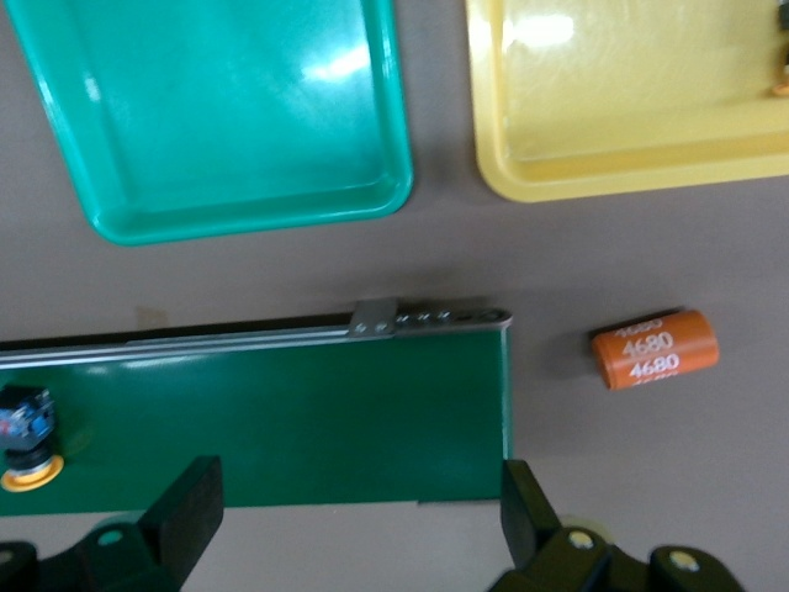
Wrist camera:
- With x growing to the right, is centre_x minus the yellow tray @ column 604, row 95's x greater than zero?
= no
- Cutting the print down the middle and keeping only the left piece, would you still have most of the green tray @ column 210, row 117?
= yes
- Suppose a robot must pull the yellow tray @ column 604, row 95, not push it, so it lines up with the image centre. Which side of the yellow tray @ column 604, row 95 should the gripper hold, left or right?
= left
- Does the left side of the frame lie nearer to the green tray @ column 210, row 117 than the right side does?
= yes
